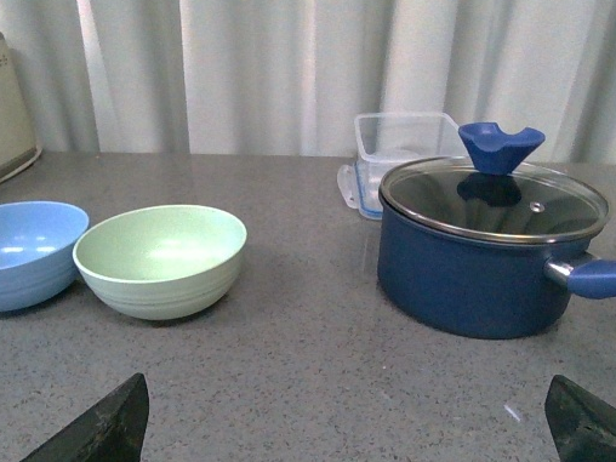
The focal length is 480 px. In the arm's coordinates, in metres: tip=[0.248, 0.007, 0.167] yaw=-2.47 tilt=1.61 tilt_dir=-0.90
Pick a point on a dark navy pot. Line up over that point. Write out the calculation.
Dark navy pot: pixel (486, 247)
Where the gripper would land: below the image
Error right in the image ≈ 0.113 m
Error up in the image ≈ 0.215 m
Image right, in the arm's axes = (cos(yaw), sin(yaw)) = (cos(-2.47), sin(-2.47)) = (-0.783, -0.622)
Image up, in the arm's axes = (-sin(yaw), cos(yaw)) = (0.622, -0.783)
Move = error right × image right + error up × image up = 0.113 × (-0.783, -0.622) + 0.215 × (0.622, -0.783) = (0.045, -0.239) m
Goal = tip + move = (0.248, 0.007) + (0.045, -0.239) = (0.293, -0.232) m
Length of the move = √(0.045² + (-0.239)²) = 0.243 m
Lined up to begin with (within 0.02 m)? 0.243 ≥ 0.02, so no
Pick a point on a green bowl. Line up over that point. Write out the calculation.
Green bowl: pixel (161, 258)
Where the gripper would land: below the image
Error right in the image ≈ -0.138 m
Error up in the image ≈ 0.319 m
Image right, in the arm's axes = (cos(yaw), sin(yaw)) = (cos(-2.47), sin(-2.47)) = (-0.783, -0.622)
Image up, in the arm's axes = (-sin(yaw), cos(yaw)) = (0.622, -0.783)
Move = error right × image right + error up × image up = -0.138 × (-0.783, -0.622) + 0.319 × (0.622, -0.783) = (0.306, -0.164) m
Goal = tip + move = (0.248, 0.007) + (0.306, -0.164) = (0.554, -0.157) m
Length of the move = √(0.306² + (-0.164)²) = 0.347 m
Lined up to begin with (within 0.02 m)? 0.347 ≥ 0.02, so no
